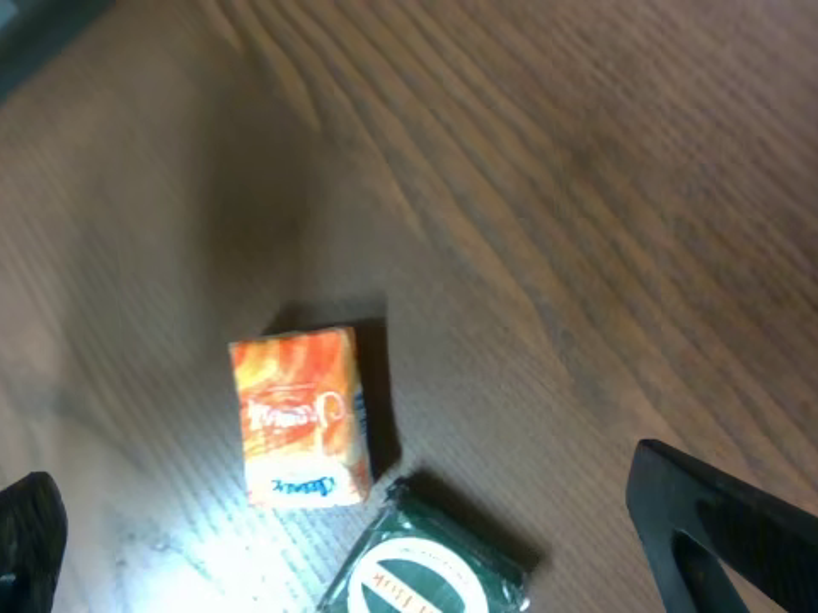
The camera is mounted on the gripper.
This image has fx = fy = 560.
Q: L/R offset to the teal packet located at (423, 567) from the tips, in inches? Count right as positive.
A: 1.5
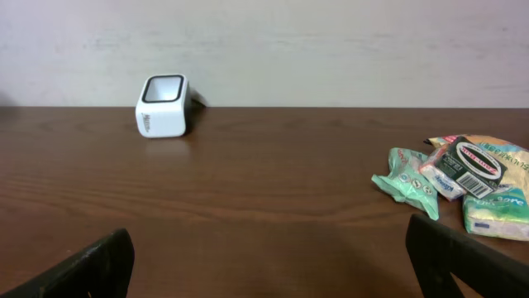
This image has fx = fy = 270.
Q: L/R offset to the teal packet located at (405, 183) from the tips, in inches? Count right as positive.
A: 7.0
